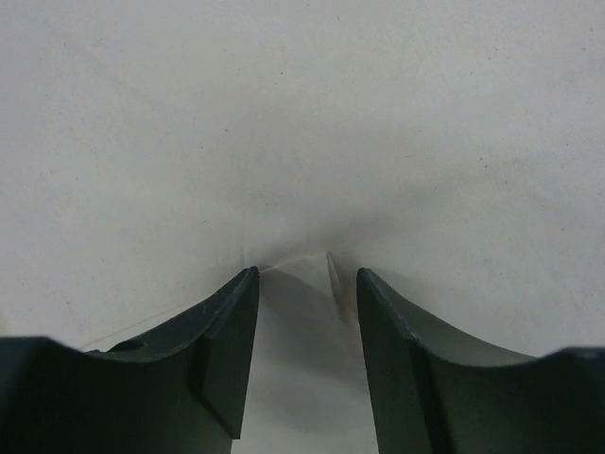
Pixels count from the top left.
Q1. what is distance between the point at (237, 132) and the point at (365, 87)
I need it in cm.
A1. Just about 5.5cm.

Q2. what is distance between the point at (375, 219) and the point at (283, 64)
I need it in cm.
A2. Just about 7.4cm.

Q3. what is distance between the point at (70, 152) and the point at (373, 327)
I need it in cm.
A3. Just about 15.2cm.

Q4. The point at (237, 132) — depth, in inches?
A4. Somewhere near 6.1in.

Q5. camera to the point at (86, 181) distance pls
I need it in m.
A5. Roughly 0.165m from the viewpoint.

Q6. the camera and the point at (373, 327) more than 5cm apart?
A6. yep

